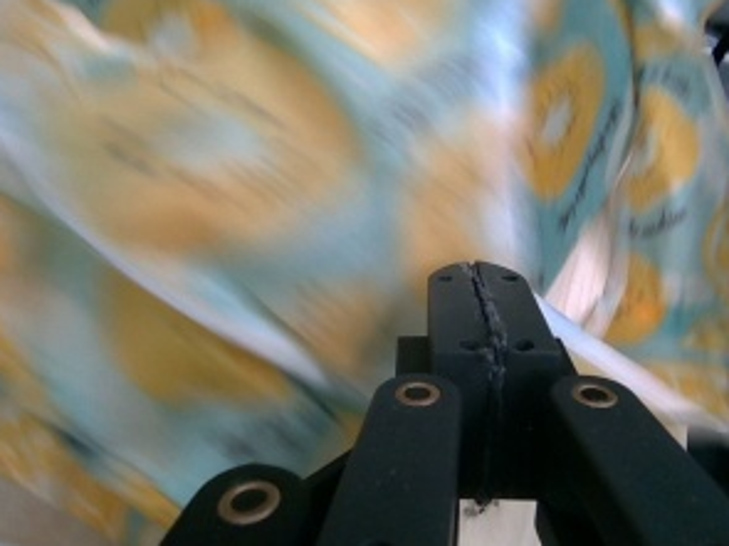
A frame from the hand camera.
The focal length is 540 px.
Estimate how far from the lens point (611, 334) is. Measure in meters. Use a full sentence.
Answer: Relative to the camera, point (611, 334) sits at a depth of 0.179 m.
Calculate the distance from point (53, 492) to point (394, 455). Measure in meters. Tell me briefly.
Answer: Straight-line distance, point (53, 492) to point (394, 455): 0.132 m.
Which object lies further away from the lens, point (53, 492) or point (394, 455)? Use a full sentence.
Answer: As for point (53, 492) and point (394, 455), the farther away is point (53, 492).
